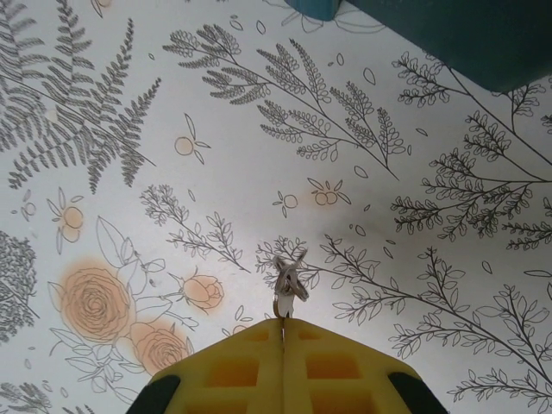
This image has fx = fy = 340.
Question: At what distance from the camera does the point at (98, 323) appear? (Unit: cm) Number only.
Answer: 16.4

Question: Work out whether the point at (285, 85) or the point at (159, 378) is the more distant one.
Answer: point at (285, 85)

Question: What's the z-distance of the point at (486, 249) from the camera? (Unit: cm) Number only.
Answer: 12.9

Question: Is the separation between the point at (315, 72) and the camera under 29 cm?
Answer: Yes

Question: ok so the point at (456, 335) and the point at (98, 222), which one is further away from the camera in this shot
Answer: point at (98, 222)

Question: How distant is the point at (456, 335) from the point at (285, 85)? (Unit: cm) Number only.
Answer: 12.2

